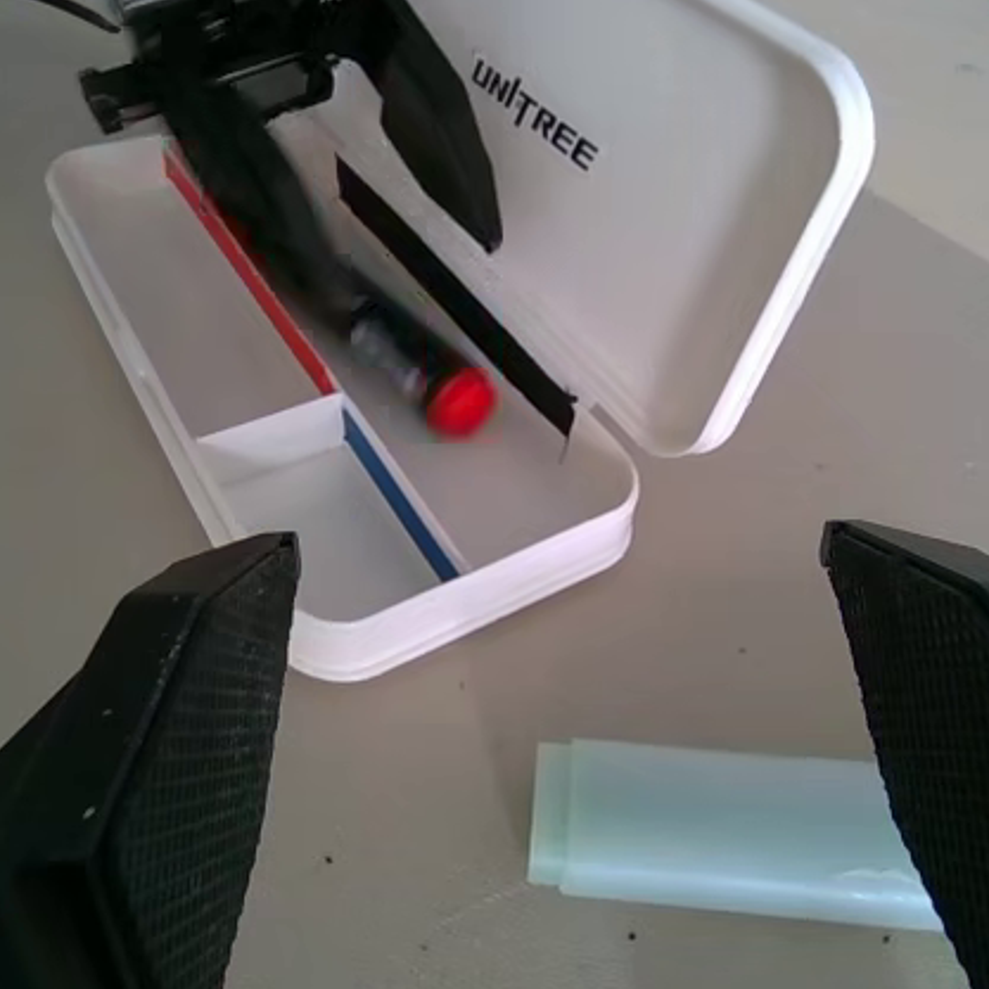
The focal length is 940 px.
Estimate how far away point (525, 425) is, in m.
0.228
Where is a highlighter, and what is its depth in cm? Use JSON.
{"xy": [454, 399], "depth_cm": 21.4}
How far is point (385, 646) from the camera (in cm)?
17.4
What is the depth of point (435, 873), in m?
0.156
